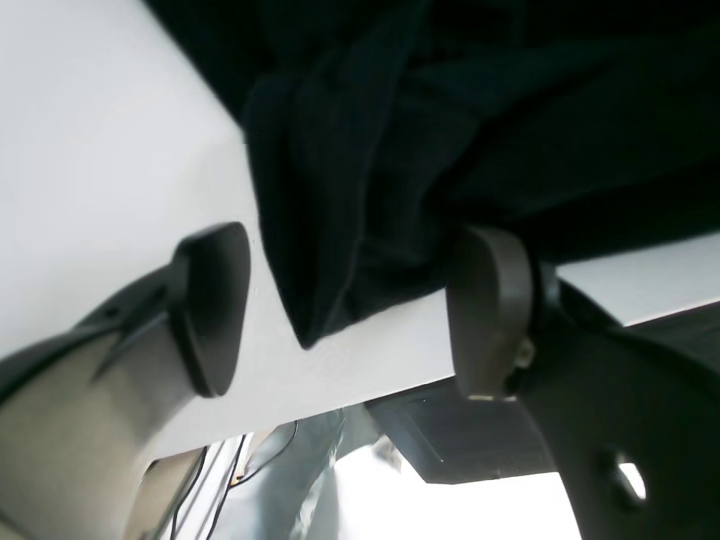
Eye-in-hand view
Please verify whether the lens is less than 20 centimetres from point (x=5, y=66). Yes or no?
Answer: yes
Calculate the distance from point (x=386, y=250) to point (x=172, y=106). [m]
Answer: They're about 0.074 metres apart.
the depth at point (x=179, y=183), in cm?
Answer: It's 13.0 centimetres away.
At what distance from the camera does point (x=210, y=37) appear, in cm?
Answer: About 10.4 centimetres from the camera.
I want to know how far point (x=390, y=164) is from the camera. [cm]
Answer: The depth is 9.6 centimetres.
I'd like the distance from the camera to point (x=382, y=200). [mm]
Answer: 100 millimetres, roughly.
